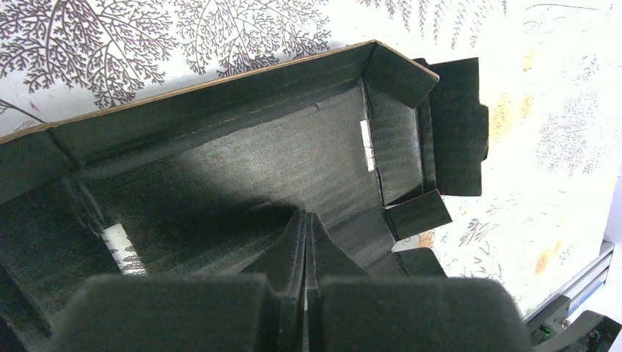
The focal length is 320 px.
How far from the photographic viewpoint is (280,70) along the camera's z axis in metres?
0.122

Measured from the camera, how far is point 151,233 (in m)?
0.117

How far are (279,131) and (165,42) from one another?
0.054 m

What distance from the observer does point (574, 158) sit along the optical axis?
35.8cm

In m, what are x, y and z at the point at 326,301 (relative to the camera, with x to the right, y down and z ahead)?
(0.002, 0.013, 0.035)

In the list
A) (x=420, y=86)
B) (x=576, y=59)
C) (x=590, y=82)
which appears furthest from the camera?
(x=590, y=82)

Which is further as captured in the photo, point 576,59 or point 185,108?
point 576,59

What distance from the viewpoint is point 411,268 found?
0.612 ft

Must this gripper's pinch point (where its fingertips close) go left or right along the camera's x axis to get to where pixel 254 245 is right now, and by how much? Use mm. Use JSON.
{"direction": "left", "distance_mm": 24}

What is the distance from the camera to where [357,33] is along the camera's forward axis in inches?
6.04

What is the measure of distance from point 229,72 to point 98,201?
0.066m

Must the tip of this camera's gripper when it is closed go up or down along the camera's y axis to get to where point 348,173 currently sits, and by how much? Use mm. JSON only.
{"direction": "up", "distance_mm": 22}

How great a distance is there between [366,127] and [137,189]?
0.354ft

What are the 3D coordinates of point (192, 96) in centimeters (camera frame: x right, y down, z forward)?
(-4.1, -2.8, 10.6)

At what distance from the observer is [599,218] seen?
18.27 inches

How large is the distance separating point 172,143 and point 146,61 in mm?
29

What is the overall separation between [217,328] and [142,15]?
0.111 meters

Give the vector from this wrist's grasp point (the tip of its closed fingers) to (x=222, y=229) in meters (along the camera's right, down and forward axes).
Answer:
(-0.036, 0.002, -0.017)

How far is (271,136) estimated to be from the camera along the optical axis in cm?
13.5

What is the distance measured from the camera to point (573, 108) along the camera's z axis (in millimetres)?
326

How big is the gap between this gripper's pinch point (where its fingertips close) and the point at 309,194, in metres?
0.012

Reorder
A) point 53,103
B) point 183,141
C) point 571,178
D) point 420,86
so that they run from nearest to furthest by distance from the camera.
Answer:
point 53,103
point 183,141
point 420,86
point 571,178

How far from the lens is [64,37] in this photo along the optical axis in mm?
94

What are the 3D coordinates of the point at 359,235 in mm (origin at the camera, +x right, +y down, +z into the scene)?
(26, 31, 176)

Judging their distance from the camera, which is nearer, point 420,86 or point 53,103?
point 53,103

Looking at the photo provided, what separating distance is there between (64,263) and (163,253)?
30 mm

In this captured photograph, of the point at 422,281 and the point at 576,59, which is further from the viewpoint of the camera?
the point at 576,59
